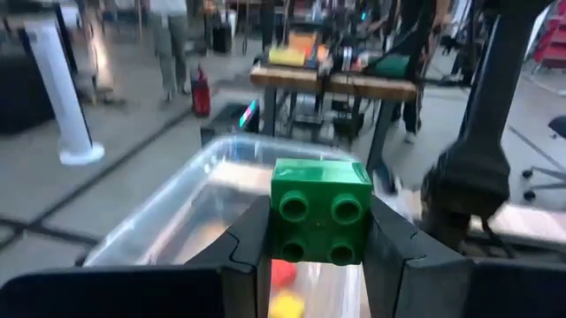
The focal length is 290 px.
> A robot ignoring depth compares the image sizes of the green block at (321, 189) and the yellow block at (287, 304). Would it overestimate or underestimate the true size of the green block at (321, 189) relative to the yellow block at (287, 304)?
A: overestimate B: underestimate
A
> If the image is revealed gradually from the bottom up, which of the green block at (321, 189) or the yellow block at (287, 304) appears first?
A: the yellow block B: the green block
A
> Would the camera flash's light be weaker by the time it reached the yellow block at (287, 304) than at the green block at (321, 189)?
A: yes B: no
A
> In a coordinate system for this image where y increases upward, would the yellow block at (287, 304) get a lower y value than the green block at (321, 189)?
A: no B: yes
B
